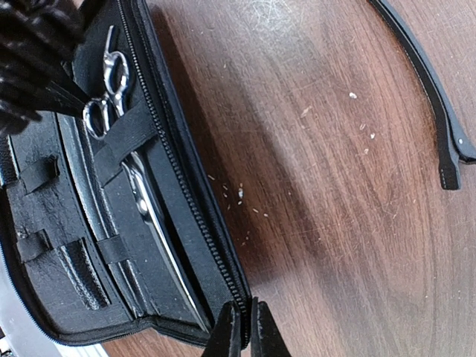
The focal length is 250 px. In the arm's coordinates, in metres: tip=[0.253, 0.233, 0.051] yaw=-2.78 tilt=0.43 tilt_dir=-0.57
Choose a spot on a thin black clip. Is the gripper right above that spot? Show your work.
Thin black clip: at (455, 146)
Spot straight below the gripper: (265, 270)
Offset right in the image ≈ 0.093 m
Offset up in the image ≈ 0.066 m
Image right, in the arm's axes = (cos(yaw), sin(yaw)) = (cos(-2.78), sin(-2.78)) = (-0.935, -0.354)
Image up, in the arm's axes = (-sin(yaw), cos(yaw)) = (0.354, -0.935)
Move = offset right × image right + offset up × image up = 0.093 × (-0.935, -0.354) + 0.066 × (0.354, -0.935) = (-0.064, -0.095) m
New position = tip + move = (0.253, 0.233) + (-0.064, -0.095) = (0.189, 0.138) m
Length of the move = √((-0.064)² + (-0.095)²) = 0.115 m
Lined up (within 0.02 m)? 0.115 ≥ 0.02, so no
